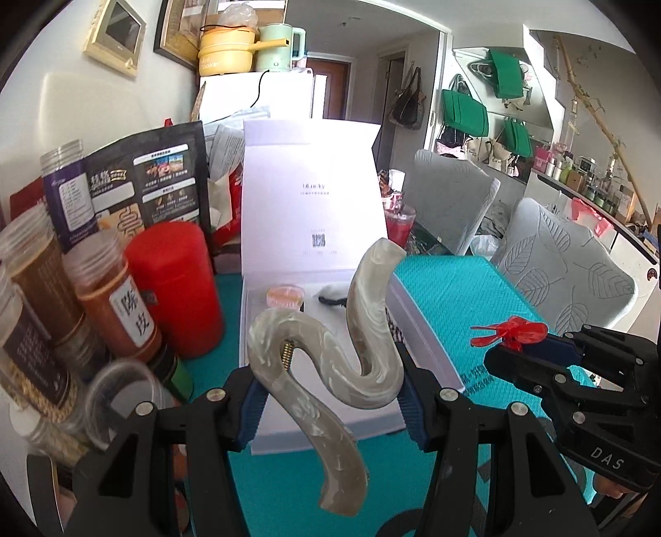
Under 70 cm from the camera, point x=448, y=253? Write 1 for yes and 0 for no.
1
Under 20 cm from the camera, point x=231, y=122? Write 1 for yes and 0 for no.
0
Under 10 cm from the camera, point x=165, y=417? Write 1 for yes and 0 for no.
1
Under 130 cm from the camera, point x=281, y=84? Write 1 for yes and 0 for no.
1
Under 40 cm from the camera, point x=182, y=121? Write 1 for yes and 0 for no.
0
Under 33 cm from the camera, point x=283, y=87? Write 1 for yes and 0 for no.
0
